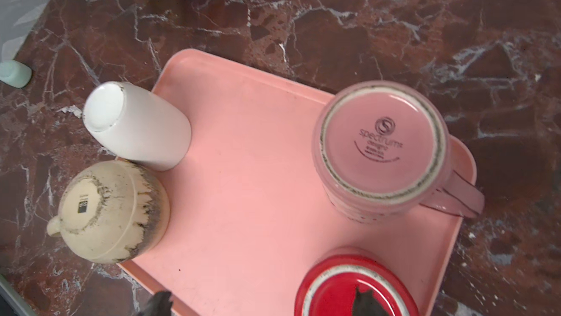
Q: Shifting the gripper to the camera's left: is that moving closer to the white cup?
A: yes
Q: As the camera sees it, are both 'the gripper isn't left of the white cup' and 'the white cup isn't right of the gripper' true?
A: yes
